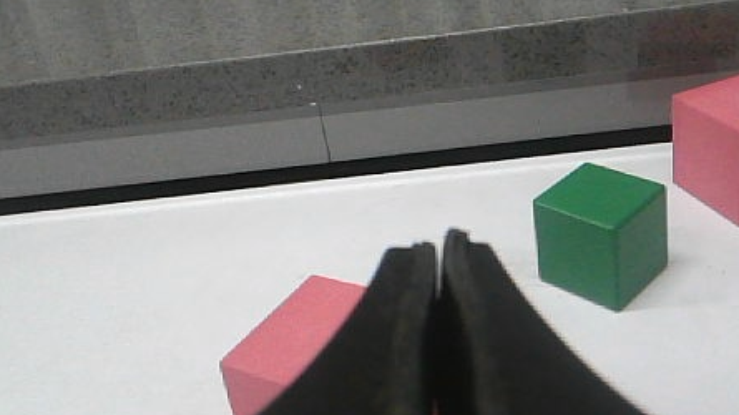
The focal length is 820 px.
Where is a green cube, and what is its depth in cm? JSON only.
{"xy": [603, 216], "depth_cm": 38.9}
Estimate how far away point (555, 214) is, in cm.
40.3
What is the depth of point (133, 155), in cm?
55.5
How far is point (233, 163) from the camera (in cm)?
56.1
